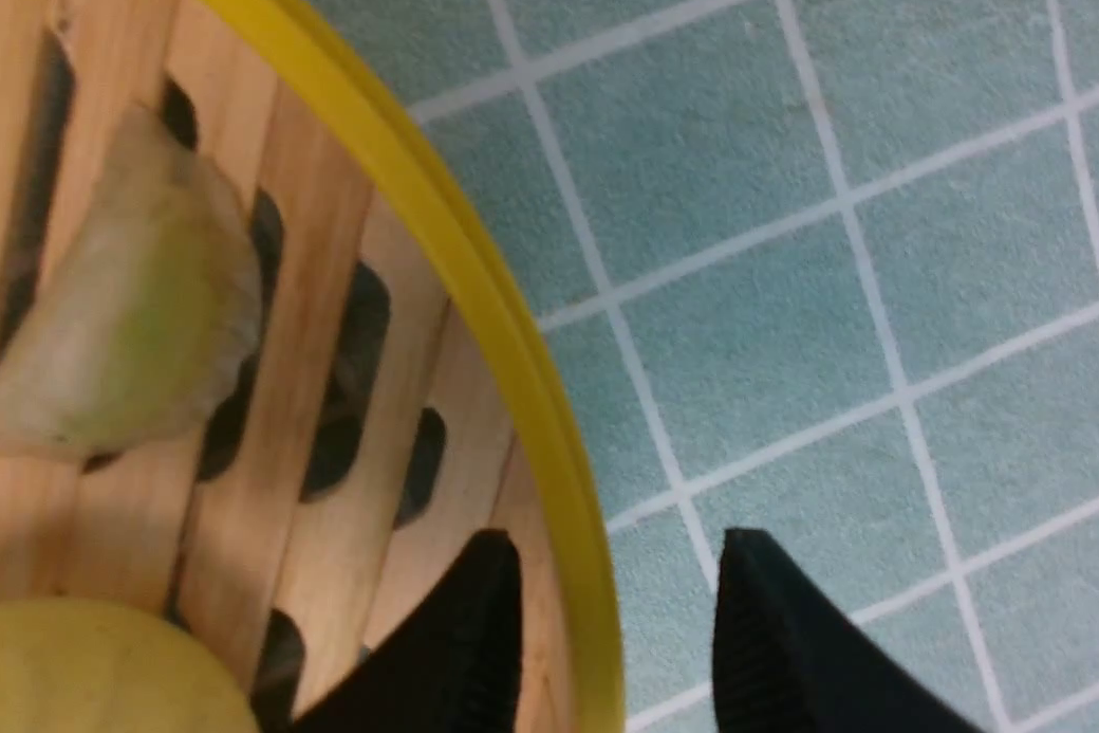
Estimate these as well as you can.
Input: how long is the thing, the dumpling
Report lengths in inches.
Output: About 1.6 in
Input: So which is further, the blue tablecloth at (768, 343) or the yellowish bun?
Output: The blue tablecloth
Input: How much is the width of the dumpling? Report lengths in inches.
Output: About 1.0 in
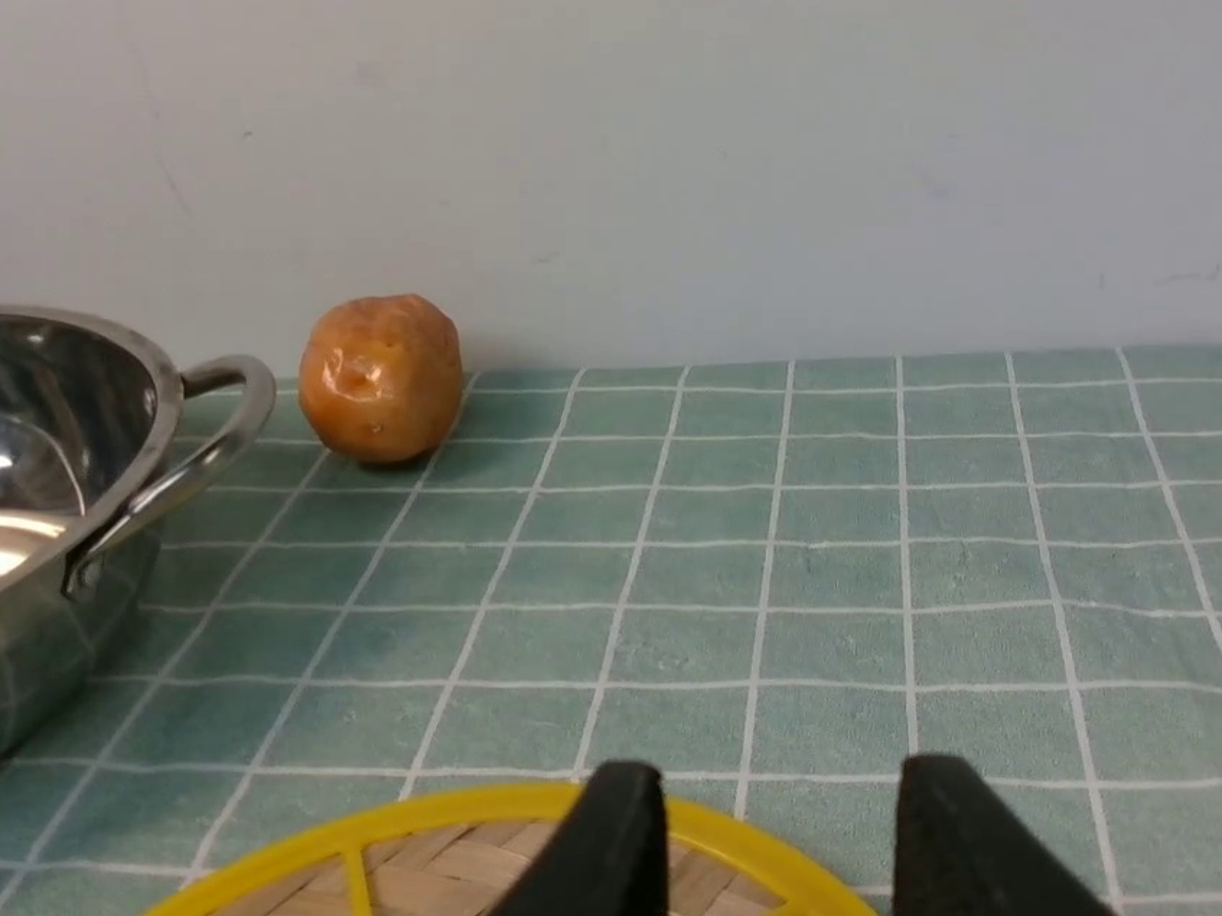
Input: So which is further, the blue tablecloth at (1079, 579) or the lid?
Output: The blue tablecloth
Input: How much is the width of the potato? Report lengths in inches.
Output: About 2.4 in
